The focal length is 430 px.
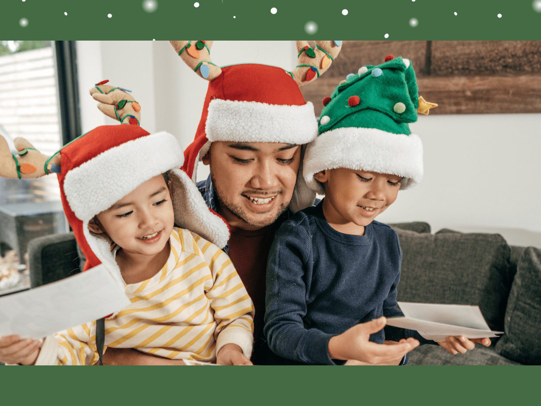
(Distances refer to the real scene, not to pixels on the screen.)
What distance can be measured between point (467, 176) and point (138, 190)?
3.57ft

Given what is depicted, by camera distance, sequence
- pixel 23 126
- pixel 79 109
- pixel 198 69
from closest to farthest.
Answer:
pixel 198 69 → pixel 79 109 → pixel 23 126

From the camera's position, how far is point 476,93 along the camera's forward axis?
1.37 metres

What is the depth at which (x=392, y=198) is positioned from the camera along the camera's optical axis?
720 millimetres

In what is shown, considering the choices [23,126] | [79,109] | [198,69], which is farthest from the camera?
[23,126]

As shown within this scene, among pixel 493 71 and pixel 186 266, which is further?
pixel 493 71

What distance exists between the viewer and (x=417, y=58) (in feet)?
4.95

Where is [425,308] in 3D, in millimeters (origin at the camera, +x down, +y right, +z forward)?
(177, 261, 706)

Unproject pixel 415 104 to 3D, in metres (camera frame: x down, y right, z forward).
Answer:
(-0.17, 0.25, 0.72)

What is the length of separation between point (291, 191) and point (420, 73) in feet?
3.30

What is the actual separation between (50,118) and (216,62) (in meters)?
1.21

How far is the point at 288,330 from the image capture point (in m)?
0.65

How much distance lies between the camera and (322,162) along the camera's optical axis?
0.71 metres

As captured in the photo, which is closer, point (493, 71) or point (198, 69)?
point (198, 69)

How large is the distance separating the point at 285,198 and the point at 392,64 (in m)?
0.29

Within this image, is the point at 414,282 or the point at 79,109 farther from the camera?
the point at 414,282

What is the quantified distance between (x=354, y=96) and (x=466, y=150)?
82cm

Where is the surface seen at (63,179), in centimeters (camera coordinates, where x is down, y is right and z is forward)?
(-3, -30, 63)

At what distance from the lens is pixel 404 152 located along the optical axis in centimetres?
69

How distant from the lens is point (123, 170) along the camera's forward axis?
622mm

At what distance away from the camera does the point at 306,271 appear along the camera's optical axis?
0.74 metres

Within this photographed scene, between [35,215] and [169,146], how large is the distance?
4.88 ft

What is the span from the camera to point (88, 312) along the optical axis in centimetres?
57
